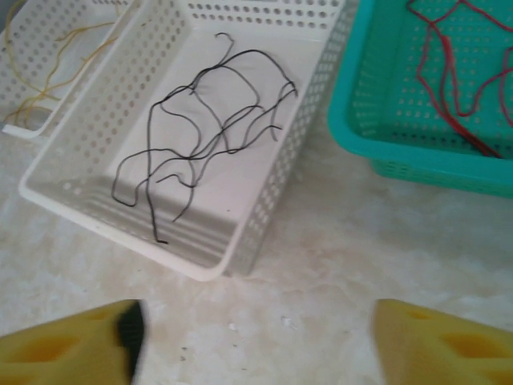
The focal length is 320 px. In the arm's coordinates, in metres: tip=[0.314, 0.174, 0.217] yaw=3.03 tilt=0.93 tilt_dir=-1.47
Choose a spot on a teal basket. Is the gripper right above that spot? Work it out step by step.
Teal basket: at (383, 119)
Where the gripper would land: (321, 335)
Error right in the picture: about 0.086 m
Error up in the picture: about 0.206 m
Picture right, in the arm's axes = (cos(yaw), sin(yaw)) = (cos(3.03), sin(3.03)) = (-0.994, 0.111)
Picture up, in the arm's axes = (-sin(yaw), cos(yaw)) = (-0.111, -0.994)
Move = error right * picture right + error up * picture up = 0.086 * (-0.994, 0.111) + 0.206 * (-0.111, -0.994) = (-0.108, -0.195) m
Goal = tip + move = (0.314, 0.174) + (-0.108, -0.195) = (0.206, -0.021) m
Length of the move = sqrt((-0.108)^2 + (-0.195)^2) = 0.223 m
Lined up (within 0.02 m)? 0.223 >= 0.02, so no
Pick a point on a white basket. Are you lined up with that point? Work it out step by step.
White basket: at (168, 42)
Where the gripper would land: (321, 335)
Error right in the picture: about -0.173 m
Error up in the picture: about 0.381 m
Picture right, in the arm's axes = (cos(yaw), sin(yaw)) = (cos(3.03), sin(3.03)) = (-0.994, 0.111)
Picture up, in the arm's axes = (-sin(yaw), cos(yaw)) = (-0.111, -0.994)
Move = error right * picture right + error up * picture up = -0.173 * (-0.994, 0.111) + 0.381 * (-0.111, -0.994) = (0.130, -0.398) m
Goal = tip + move = (0.314, 0.174) + (0.130, -0.398) = (0.444, -0.224) m
Length of the move = sqrt(0.130^2 + (-0.398)^2) = 0.419 m
Lined up (within 0.02 m)? 0.419 >= 0.02, so no
